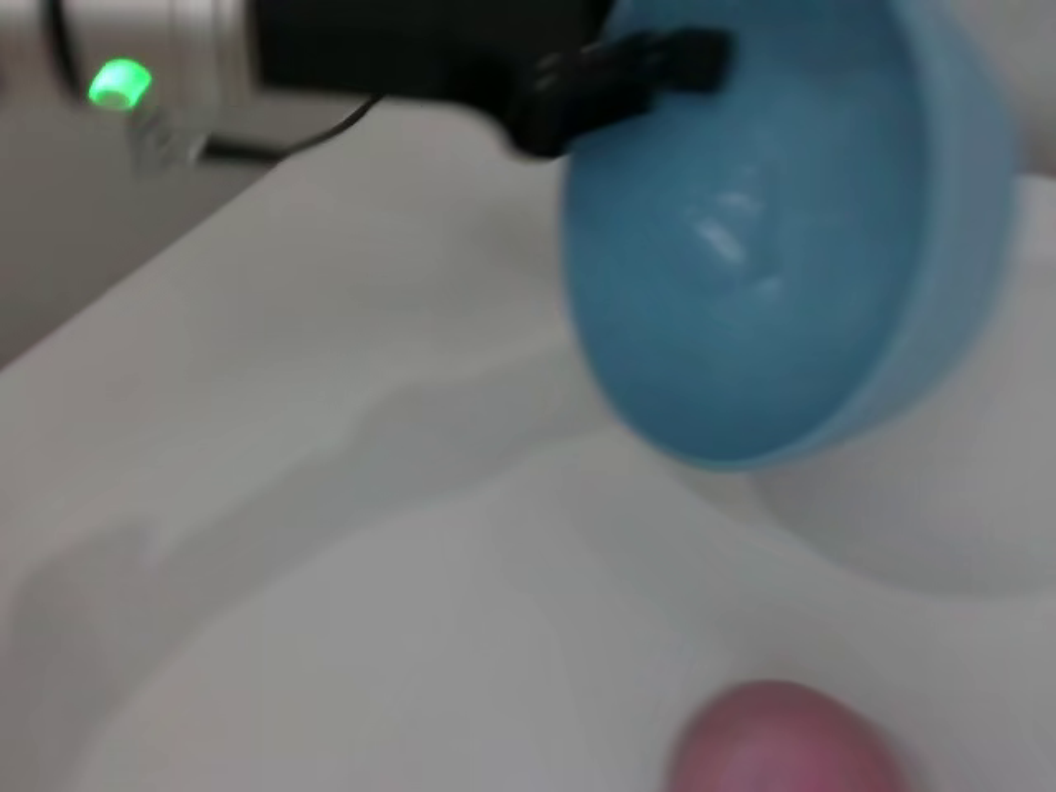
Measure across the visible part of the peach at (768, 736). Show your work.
True size ≈ 5.9 cm
Endpoints: (680, 736), (883, 736)
Size in the image = 883 - 680 = 203 px
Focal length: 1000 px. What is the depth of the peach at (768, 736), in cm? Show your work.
Distance from the camera = focal length × true size / size in the image = 1000 × 5.9 / 203 = 29.1 cm
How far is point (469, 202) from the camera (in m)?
0.604
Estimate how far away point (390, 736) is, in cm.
35.8
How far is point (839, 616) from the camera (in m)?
0.322
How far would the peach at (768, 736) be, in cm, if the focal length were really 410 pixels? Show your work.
Distance from the camera = focal length × true size / size in the image = 410 × 5.9 / 203 = 11.9 cm
